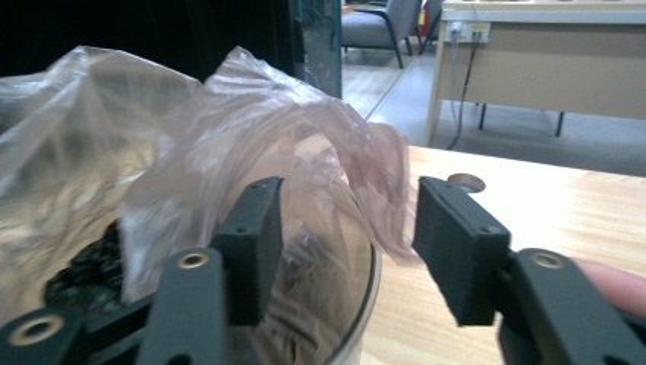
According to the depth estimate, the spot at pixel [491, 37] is 1.3m from the camera.
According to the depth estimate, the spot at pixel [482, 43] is 1.3m from the camera.
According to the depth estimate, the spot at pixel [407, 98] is 2.4m from the camera.
